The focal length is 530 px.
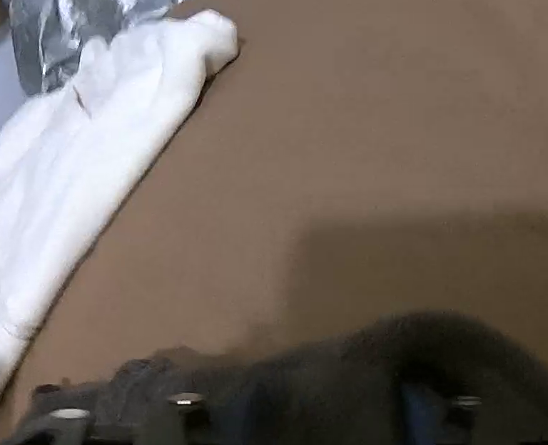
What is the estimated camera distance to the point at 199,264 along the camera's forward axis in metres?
0.253

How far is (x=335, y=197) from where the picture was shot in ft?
0.730

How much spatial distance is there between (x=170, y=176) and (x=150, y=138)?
0.133 feet

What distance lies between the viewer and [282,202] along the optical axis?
241mm

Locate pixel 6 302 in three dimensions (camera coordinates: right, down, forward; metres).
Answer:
(-0.191, 0.053, 0.338)

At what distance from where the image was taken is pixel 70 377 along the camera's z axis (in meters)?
0.271

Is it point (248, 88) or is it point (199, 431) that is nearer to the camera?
point (199, 431)

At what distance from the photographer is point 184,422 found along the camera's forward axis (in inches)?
3.45

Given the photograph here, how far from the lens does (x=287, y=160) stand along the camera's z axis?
0.259 metres

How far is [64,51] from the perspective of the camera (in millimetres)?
894

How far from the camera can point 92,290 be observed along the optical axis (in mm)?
307

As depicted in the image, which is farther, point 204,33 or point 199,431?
point 204,33

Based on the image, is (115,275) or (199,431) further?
(115,275)

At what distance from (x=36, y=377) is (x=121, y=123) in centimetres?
18.2

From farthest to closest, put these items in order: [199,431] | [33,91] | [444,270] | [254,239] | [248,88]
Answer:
[33,91]
[248,88]
[254,239]
[444,270]
[199,431]

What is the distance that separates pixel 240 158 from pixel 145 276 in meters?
0.082

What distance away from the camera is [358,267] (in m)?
0.191

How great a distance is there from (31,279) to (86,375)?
4.19 inches

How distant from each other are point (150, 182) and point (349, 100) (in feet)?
0.484

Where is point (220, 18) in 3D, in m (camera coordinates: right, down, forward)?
(-0.042, -0.150, 0.368)

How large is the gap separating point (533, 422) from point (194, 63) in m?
0.333

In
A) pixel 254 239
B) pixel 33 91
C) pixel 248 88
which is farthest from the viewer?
pixel 33 91

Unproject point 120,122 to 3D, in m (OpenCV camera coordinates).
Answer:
(-0.111, -0.072, 0.363)
